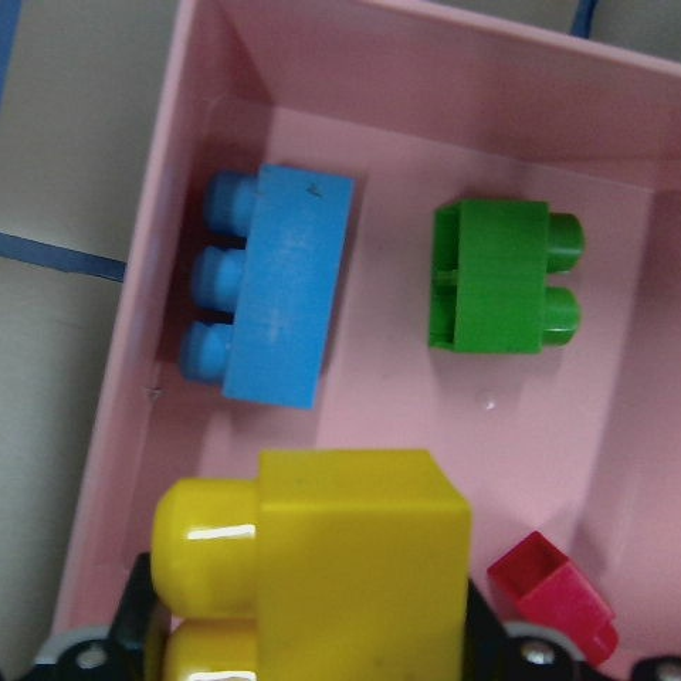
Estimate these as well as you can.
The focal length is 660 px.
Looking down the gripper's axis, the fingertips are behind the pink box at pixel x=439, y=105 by 4.0 inches.
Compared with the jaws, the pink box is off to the right.
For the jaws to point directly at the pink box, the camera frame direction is up.
